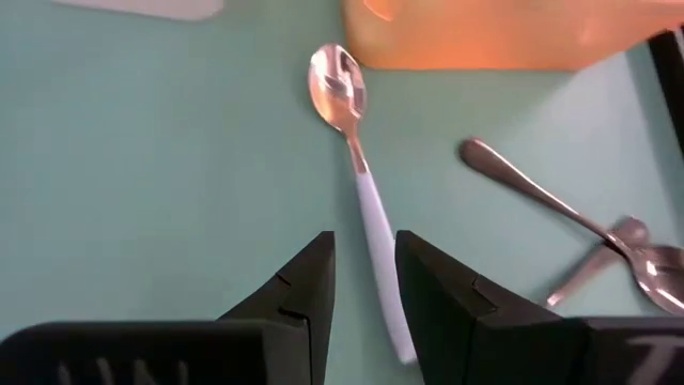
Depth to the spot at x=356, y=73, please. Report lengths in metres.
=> 0.187 metres
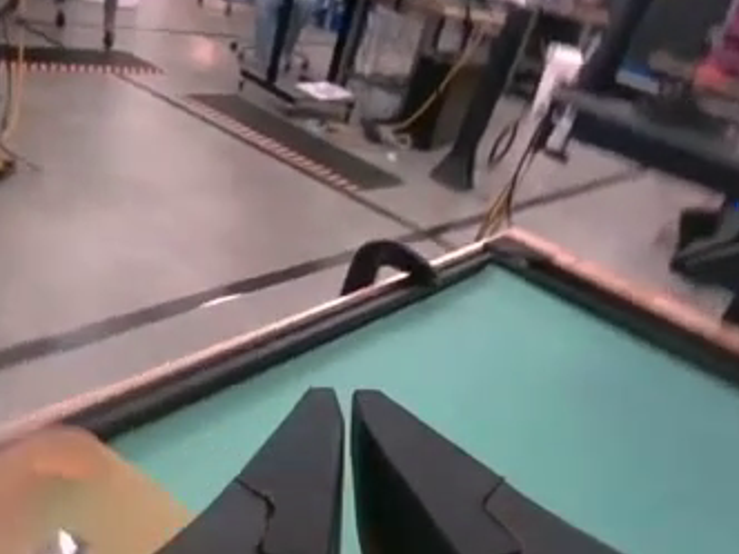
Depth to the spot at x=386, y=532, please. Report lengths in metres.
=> 0.083 metres
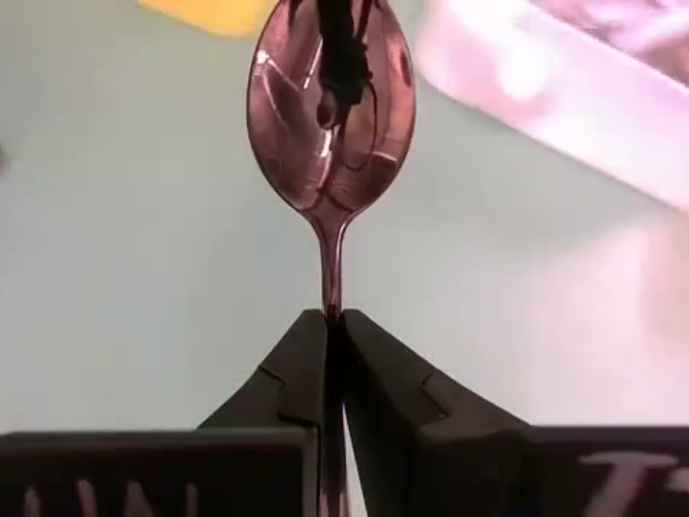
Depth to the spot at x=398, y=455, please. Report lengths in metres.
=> 0.068 metres
